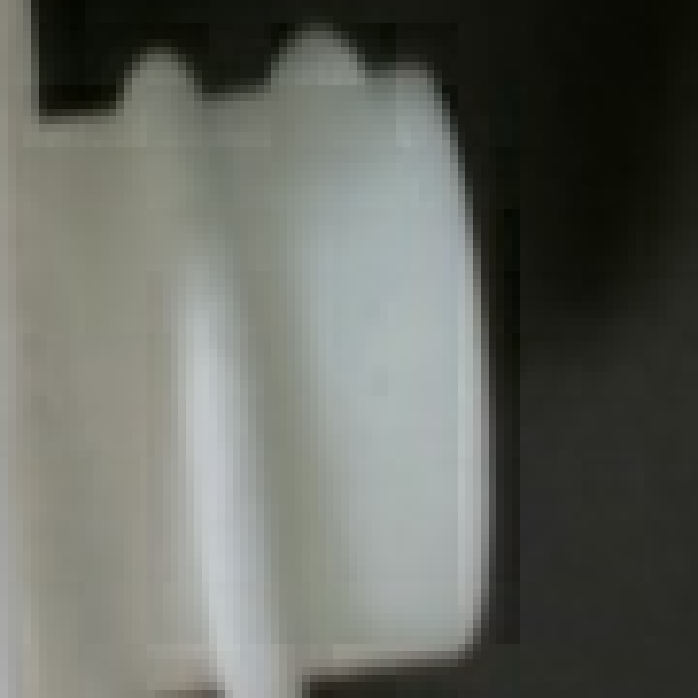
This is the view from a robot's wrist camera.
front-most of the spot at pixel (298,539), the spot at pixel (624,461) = the spot at pixel (298,539)
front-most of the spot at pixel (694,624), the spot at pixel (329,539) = the spot at pixel (329,539)
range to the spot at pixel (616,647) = 12.2 cm
